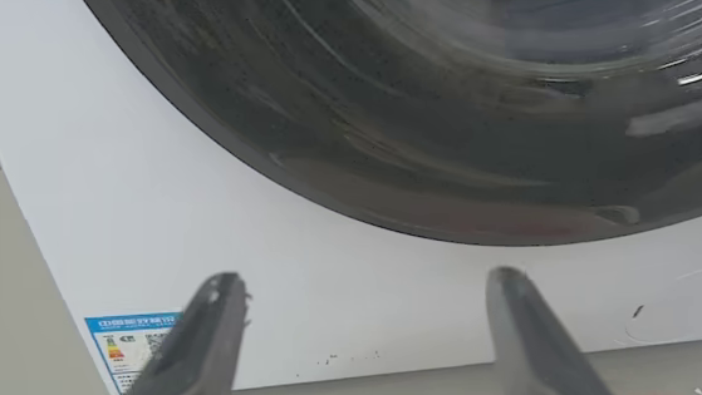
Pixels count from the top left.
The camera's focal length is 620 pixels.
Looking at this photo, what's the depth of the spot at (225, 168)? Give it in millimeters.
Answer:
~363 millimeters
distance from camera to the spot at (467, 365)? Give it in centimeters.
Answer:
~57.5 centimeters
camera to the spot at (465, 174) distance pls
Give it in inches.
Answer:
~13.6 inches
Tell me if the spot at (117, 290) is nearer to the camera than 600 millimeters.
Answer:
yes
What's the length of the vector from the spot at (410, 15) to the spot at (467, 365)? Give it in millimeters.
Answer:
~370 millimeters
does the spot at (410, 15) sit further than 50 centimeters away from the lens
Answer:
no
